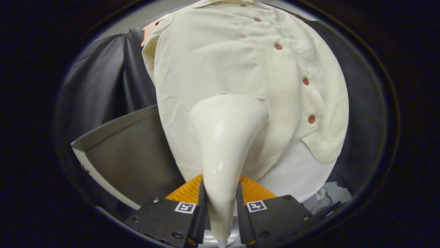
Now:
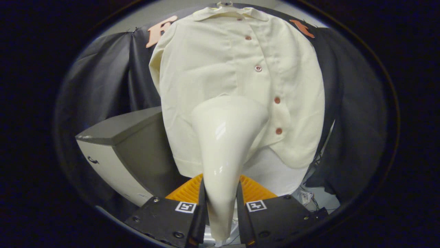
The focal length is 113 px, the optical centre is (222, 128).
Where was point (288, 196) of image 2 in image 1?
on the gripper
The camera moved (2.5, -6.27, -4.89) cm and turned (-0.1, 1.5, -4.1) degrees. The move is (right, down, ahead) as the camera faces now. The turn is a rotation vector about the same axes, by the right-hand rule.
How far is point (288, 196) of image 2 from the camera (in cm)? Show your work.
Match in image 1: it moves with the camera, so can't triangulate
Depth by eye ~ 6.5 cm
